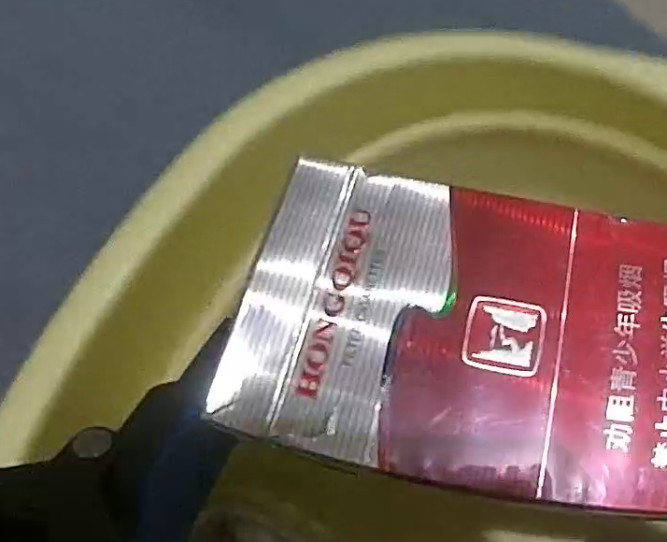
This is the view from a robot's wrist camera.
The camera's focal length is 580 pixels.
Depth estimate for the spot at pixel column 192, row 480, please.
87 mm

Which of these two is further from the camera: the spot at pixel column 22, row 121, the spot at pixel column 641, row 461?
the spot at pixel column 22, row 121

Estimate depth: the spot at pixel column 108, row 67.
169 mm

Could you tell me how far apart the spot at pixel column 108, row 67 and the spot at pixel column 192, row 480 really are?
134 mm

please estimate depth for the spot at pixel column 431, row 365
85 mm

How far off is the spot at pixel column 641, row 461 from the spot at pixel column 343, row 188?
65 mm

